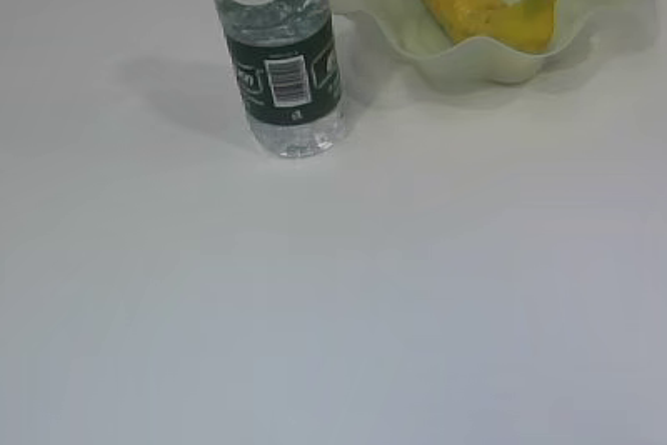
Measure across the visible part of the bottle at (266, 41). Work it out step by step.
True size: about 5.5 cm
Opposite edges: (229, 48), (333, 30)
Size in pixels = sqrt((333 - 229)^2 + (48 - 30)^2) = 106 px
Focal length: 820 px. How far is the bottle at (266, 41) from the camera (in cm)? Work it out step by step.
Distance from the camera = focal length * true size / size in pixels = 820 * 5.5 / 106 = 42.5 cm
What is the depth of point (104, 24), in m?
0.584
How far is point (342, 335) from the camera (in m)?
0.403
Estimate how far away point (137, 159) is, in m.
0.494
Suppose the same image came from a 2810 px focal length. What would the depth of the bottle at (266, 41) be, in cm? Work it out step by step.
Distance from the camera = focal length * true size / size in pixels = 2810 * 5.5 / 106 = 145.8 cm
